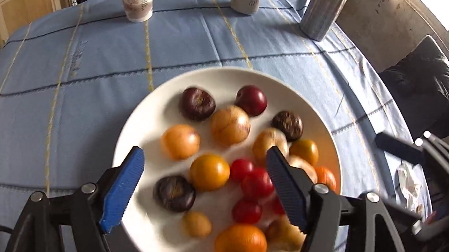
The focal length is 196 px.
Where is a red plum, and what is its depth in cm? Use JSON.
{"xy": [251, 100], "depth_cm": 22.0}
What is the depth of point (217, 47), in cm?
32.3
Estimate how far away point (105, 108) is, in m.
0.239
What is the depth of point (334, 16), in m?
0.328
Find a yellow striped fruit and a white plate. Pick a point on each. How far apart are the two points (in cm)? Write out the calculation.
Yellow striped fruit: pixel (230, 125), depth ≈ 19.6 cm
White plate: pixel (143, 119), depth ≈ 20.5 cm
Gap across the image ≈ 9.2 cm
Depth gap = 20.5 − 19.6 = 0.9 cm
Distance = √(gap across the image² + depth gap²) = √(9.2² + 0.9²) = 9.2 cm
